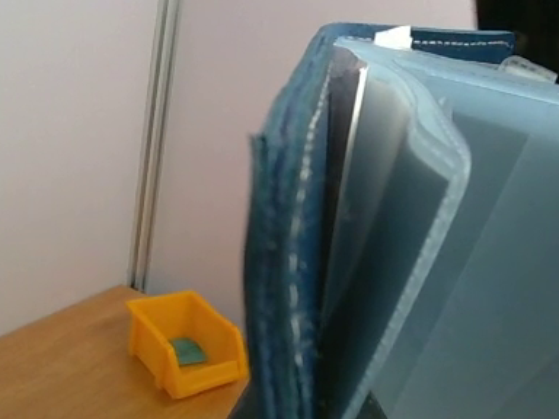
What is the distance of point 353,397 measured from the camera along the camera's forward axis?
76 mm

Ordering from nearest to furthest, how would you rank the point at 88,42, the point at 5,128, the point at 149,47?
the point at 5,128 < the point at 88,42 < the point at 149,47

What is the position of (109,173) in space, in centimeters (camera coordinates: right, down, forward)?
(-28.9, -6.2, 98.5)

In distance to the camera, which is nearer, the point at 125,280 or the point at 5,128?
the point at 5,128

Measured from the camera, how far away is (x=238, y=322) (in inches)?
40.79

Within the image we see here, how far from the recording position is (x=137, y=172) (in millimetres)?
1044

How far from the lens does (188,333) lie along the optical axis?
95.4 cm

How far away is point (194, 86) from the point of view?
985 mm

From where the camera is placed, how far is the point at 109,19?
2.865ft

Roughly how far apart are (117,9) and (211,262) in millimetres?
454

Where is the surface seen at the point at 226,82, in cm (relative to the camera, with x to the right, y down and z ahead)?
(-8.9, -21.4, 95.5)

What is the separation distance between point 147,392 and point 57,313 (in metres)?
0.249

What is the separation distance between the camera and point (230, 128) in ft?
3.182

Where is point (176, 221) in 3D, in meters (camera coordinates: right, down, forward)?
(-0.188, 0.022, 1.062)

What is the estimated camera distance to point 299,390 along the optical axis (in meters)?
0.069

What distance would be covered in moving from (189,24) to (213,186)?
281 millimetres

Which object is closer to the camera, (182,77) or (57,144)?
(57,144)

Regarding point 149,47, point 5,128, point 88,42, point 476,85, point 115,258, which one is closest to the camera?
point 476,85

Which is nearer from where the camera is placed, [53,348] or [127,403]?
[127,403]

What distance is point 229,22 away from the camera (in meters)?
0.931

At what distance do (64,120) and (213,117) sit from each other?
24.1 cm

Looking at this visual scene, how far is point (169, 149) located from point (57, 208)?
227 mm

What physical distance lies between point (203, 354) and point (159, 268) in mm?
244
